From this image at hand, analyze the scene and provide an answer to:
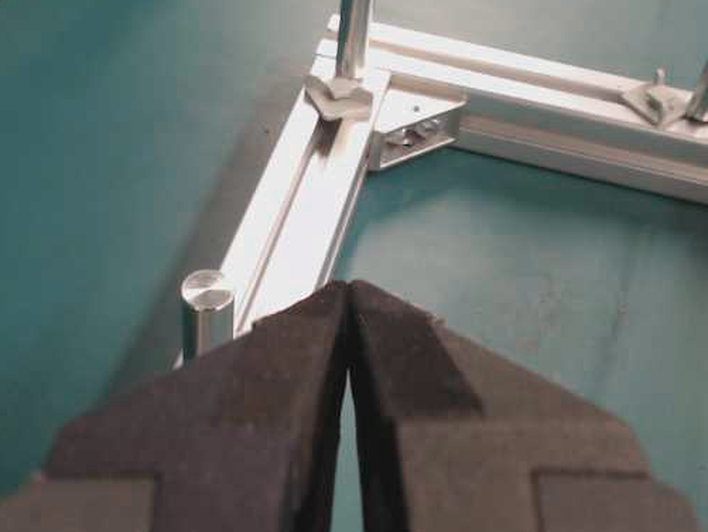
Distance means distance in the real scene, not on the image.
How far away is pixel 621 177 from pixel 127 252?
0.19 metres

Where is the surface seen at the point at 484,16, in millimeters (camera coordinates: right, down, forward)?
(63, -121, 441)

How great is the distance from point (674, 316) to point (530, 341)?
0.18 m

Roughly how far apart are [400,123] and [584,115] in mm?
70

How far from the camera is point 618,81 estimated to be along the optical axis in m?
0.36

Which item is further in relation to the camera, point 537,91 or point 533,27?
point 533,27

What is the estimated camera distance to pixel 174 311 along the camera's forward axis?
0.15 meters

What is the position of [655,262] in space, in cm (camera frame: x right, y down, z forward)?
(11.1, -0.1, 33.5)

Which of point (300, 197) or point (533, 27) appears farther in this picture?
point (533, 27)

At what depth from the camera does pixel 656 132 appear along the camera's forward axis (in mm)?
342

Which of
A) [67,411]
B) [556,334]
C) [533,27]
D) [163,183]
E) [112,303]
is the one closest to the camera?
[67,411]

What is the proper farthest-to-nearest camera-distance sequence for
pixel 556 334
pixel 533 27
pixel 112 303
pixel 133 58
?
1. pixel 533 27
2. pixel 133 58
3. pixel 112 303
4. pixel 556 334

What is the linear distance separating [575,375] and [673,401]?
0.03m

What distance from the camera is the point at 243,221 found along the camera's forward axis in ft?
0.93

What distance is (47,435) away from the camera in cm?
10.1

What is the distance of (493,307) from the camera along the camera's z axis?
31.0cm

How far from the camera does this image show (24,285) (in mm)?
293

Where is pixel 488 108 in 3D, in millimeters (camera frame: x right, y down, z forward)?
(53, -62, 355)

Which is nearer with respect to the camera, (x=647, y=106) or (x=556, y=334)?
(x=556, y=334)

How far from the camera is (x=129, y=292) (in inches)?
11.53

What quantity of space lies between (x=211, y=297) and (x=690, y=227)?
228mm

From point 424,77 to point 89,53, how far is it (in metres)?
0.15

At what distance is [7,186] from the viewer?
1.061 ft
